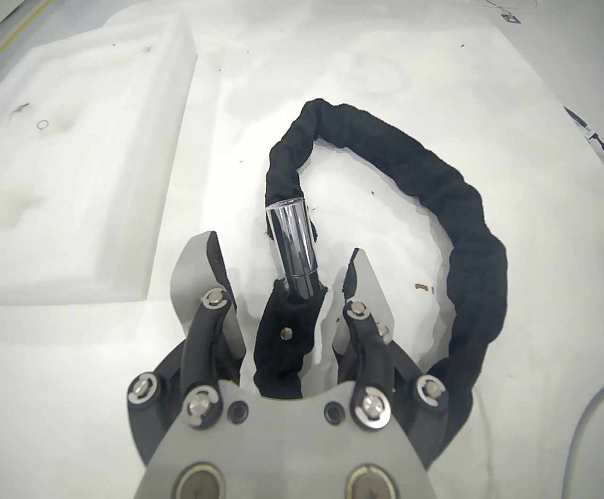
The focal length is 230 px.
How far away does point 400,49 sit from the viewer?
0.25 metres

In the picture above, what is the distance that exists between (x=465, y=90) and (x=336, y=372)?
11.48 inches

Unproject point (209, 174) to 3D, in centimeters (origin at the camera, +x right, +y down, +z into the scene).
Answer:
(-6.6, -6.6, 18.5)

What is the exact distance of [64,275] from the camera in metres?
0.11

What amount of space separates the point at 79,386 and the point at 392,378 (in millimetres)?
175

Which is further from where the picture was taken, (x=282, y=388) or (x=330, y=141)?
(x=330, y=141)

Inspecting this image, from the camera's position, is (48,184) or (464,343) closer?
(464,343)

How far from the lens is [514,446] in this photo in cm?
10.5

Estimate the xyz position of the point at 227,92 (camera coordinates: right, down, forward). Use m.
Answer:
(-0.064, -0.166, 0.227)

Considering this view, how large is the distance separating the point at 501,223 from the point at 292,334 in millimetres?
170

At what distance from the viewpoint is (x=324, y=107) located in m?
0.17

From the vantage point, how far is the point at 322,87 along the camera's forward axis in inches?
8.77

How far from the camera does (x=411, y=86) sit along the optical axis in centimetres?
21.9

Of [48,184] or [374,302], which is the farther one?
[48,184]

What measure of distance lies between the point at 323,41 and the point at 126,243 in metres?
0.31

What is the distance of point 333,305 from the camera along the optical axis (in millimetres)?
138

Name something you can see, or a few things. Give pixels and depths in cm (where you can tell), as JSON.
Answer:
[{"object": "sleeved chain", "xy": [472, 227]}, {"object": "foam tray", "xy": [94, 189], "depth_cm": 13.7}]

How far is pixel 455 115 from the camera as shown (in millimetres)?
200
